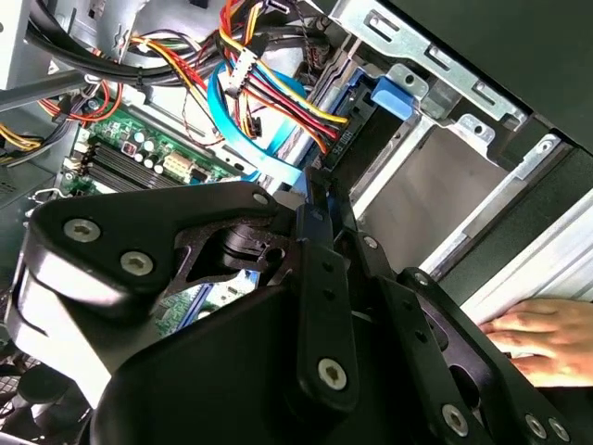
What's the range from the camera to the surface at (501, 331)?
approx. 37.4 centimetres

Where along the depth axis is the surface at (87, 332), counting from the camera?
approx. 6.6 centimetres

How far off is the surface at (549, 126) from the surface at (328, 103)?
approx. 8.5 centimetres

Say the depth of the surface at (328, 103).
approx. 15.6 centimetres

